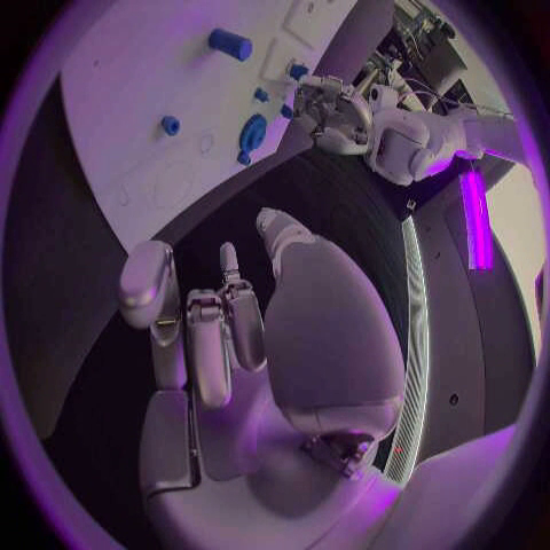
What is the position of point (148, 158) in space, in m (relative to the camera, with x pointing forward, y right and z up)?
(0.110, -0.123, 0.094)

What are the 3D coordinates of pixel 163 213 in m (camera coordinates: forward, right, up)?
(0.189, -0.157, 0.071)

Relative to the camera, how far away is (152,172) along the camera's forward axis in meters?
0.128

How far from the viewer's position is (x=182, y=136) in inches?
5.19

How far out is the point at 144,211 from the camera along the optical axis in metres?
0.152

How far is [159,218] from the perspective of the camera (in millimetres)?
188

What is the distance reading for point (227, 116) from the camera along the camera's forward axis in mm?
164

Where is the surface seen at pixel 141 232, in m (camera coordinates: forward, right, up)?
(0.166, -0.177, 0.046)

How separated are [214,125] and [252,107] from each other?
75 millimetres

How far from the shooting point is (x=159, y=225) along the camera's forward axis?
197 millimetres

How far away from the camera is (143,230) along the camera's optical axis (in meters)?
0.170

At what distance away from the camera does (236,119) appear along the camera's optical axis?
0.602 feet

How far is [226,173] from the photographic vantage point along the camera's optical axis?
0.272 m
